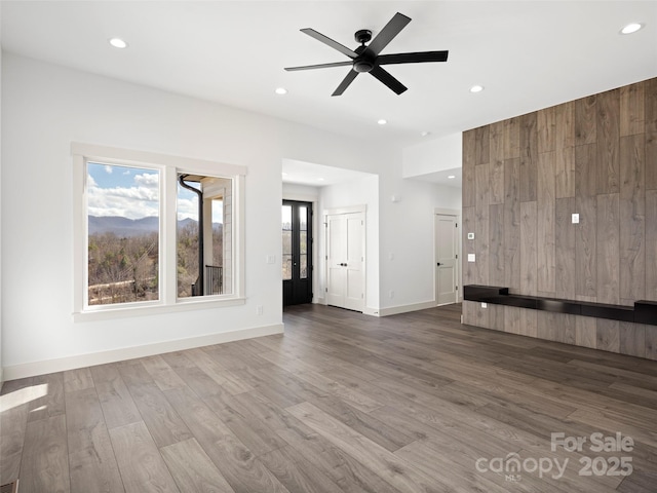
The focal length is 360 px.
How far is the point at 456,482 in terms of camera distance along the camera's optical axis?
6.54 feet

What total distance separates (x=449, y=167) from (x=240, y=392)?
5120 mm

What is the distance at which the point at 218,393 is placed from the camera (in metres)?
3.19

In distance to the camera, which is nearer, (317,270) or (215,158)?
(215,158)

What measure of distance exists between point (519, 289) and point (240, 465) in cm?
471

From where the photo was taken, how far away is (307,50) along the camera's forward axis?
3.52m

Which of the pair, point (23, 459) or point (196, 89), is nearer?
point (23, 459)

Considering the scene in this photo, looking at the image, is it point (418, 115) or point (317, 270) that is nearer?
point (418, 115)

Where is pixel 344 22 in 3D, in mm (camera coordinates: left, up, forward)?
(-136, 1922, 3082)

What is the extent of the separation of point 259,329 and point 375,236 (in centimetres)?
288

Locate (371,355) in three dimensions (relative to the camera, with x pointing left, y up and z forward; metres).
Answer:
(-0.51, -1.30, 4.29)

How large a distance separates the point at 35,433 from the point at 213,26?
3.45m

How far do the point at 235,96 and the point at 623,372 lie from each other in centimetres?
538

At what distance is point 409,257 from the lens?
728 centimetres

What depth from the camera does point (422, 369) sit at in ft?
12.5

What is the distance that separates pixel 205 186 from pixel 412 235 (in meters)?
4.23

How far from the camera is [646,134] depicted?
423 cm

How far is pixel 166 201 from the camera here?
446 cm

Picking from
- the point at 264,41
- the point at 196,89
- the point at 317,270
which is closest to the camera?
the point at 264,41

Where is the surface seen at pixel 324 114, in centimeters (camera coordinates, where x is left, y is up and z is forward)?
(5, 192, 523)

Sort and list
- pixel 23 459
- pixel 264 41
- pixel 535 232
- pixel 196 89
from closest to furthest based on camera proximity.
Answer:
pixel 23 459 < pixel 264 41 < pixel 196 89 < pixel 535 232

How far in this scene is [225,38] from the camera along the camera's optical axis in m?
3.30

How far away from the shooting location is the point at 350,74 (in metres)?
3.35
